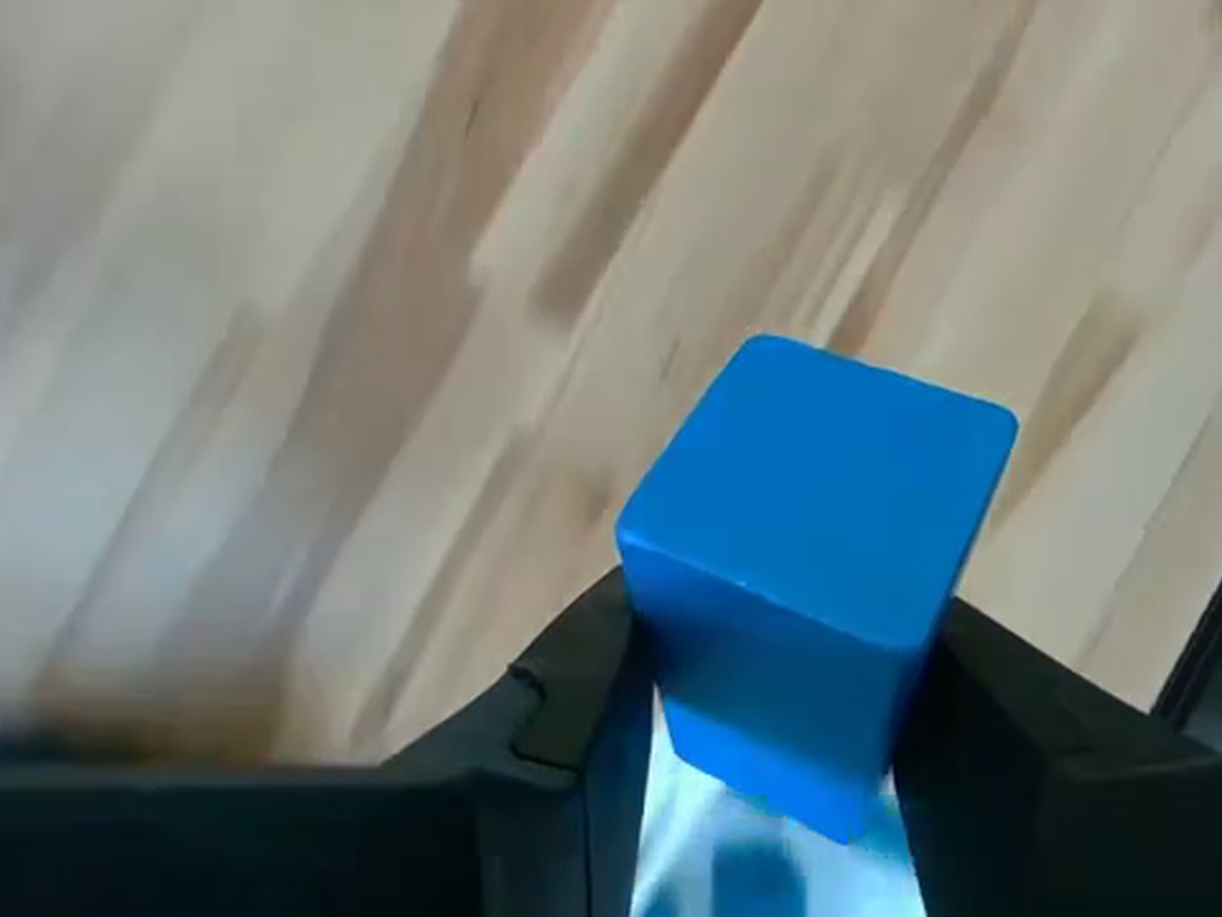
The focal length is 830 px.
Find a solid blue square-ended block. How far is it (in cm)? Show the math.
Pixel: (800, 518)
Opposite edges: (625, 509), (934, 629)
Apparent size = √((934 − 625)² + (629 − 509)²) = 331 px
True size ≈ 2.9 cm
Depth = focal length × true size ÷ apparent size = 830 × 2.9 ÷ 331 = 7.3 cm
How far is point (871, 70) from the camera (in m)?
0.32
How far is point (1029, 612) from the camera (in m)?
0.36
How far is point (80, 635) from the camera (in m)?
0.28
